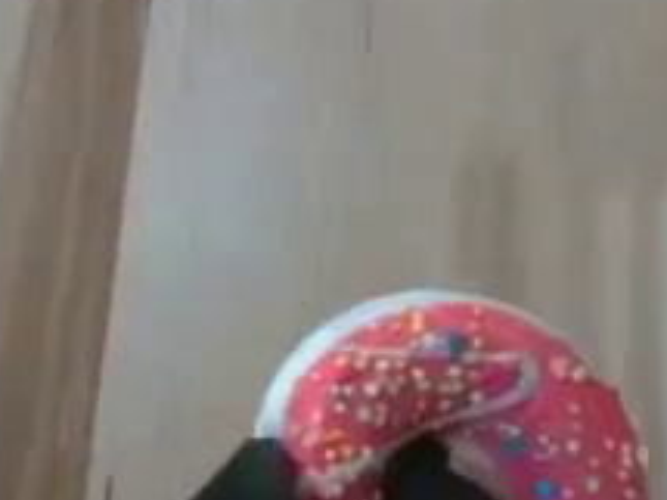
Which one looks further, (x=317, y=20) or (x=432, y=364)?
(x=317, y=20)

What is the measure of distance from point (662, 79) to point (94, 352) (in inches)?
3.72

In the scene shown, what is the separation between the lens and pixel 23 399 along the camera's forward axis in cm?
12.9

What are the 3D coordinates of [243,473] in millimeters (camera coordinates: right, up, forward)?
(-9, -21, 94)

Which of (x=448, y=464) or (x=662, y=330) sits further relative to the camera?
(x=662, y=330)

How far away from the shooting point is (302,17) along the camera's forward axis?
151 mm

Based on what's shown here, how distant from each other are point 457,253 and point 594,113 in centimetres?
3.1

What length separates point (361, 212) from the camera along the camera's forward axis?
144mm

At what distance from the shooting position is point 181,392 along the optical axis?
133 millimetres

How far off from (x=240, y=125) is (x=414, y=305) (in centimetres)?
5.0

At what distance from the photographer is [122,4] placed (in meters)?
0.147

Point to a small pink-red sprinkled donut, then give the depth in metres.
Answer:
(504,454), 0.101 metres

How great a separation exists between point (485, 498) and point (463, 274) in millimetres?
58

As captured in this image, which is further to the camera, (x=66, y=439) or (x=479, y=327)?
(x=66, y=439)

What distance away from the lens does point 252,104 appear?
0.146 m

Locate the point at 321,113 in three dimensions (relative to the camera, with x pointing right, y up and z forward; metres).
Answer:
(-0.002, 0.020, 0.147)

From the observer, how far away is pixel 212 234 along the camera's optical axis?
0.458 feet

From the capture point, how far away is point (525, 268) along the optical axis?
147mm
